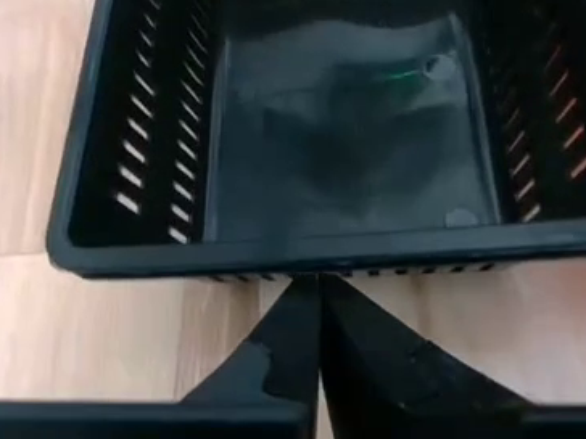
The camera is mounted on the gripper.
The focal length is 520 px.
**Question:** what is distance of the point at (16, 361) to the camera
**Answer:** 0.158 m.

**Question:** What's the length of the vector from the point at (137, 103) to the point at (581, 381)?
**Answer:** 0.132 m.

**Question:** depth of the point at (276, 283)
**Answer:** 0.152 m.

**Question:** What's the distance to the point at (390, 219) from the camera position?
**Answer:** 0.150 m.

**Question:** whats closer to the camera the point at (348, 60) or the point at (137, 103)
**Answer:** The point at (137, 103).

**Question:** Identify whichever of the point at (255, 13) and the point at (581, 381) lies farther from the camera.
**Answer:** The point at (255, 13).

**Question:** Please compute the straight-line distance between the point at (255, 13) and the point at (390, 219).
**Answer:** 0.095 m.

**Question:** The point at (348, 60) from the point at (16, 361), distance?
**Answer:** 0.143 m.

